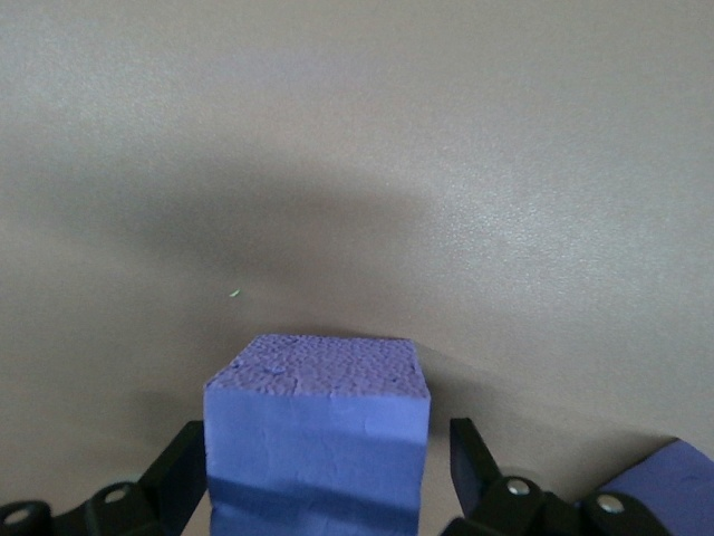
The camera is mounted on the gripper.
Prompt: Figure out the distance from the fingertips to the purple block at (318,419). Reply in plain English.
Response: Measured from the fingertips, the purple block at (318,419) is 2.3 inches away.

